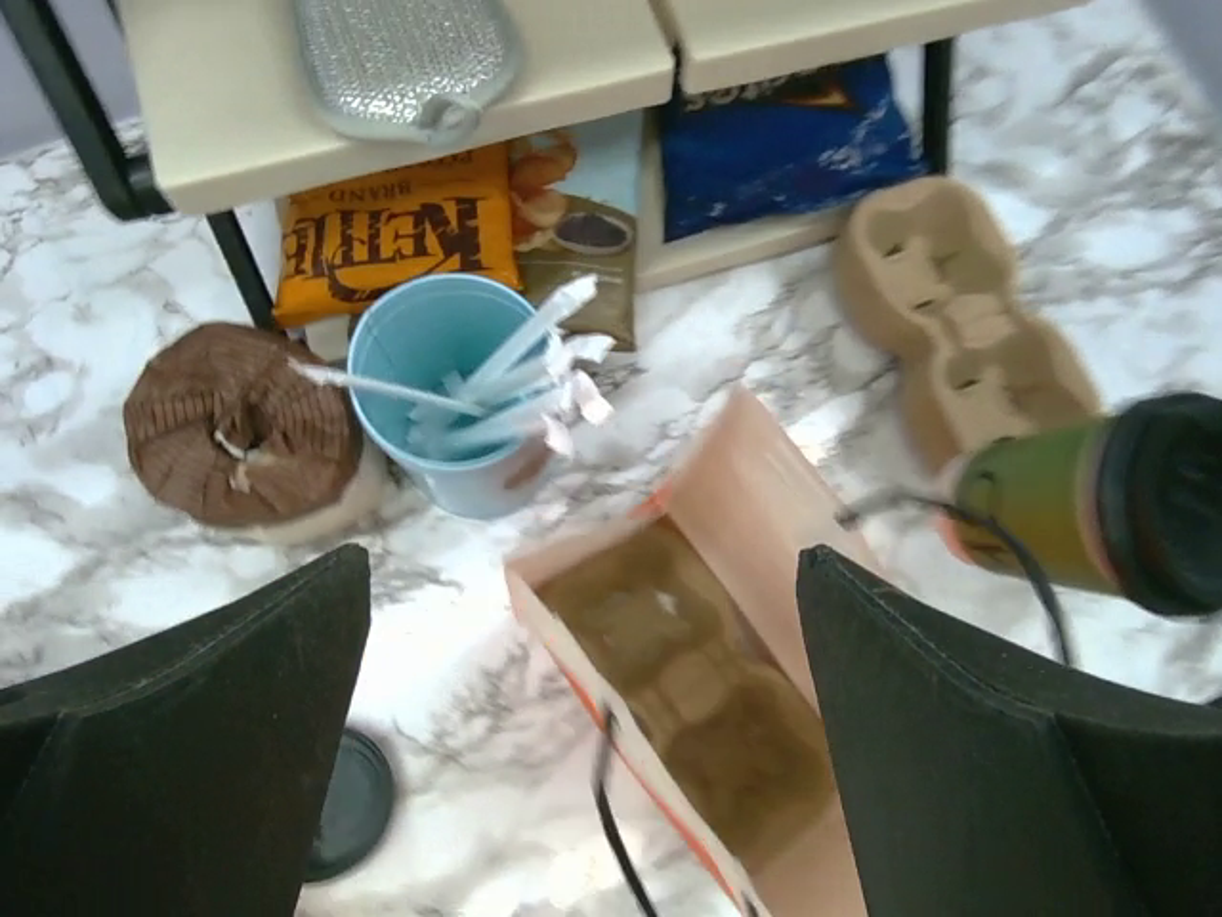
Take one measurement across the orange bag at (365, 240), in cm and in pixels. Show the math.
Actual size ~ 14.9 cm
Edges: (284, 255), (509, 215)
Apparent size = sqrt((509 - 284)**2 + (255 - 215)**2) = 229 px
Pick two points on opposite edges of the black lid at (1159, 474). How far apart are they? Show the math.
Actual size ~ 8.2 cm
Edges: (1159, 396), (1159, 614)
Apparent size = 614 - 396 = 218 px
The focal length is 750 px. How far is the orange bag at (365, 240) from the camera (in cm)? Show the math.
Distance from the camera = focal length * actual size / apparent size = 750 * 14.9 / 229 = 48.8 cm
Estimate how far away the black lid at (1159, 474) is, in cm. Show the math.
Distance from the camera = focal length * actual size / apparent size = 750 * 8.2 / 218 = 28.2 cm
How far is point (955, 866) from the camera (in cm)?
8.2
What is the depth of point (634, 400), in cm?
54.6
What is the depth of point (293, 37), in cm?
32.1
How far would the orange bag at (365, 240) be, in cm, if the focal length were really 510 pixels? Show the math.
Distance from the camera = focal length * actual size / apparent size = 510 * 14.9 / 229 = 33.2 cm
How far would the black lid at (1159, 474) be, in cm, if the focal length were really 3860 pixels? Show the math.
Distance from the camera = focal length * actual size / apparent size = 3860 * 8.2 / 218 = 145.2 cm
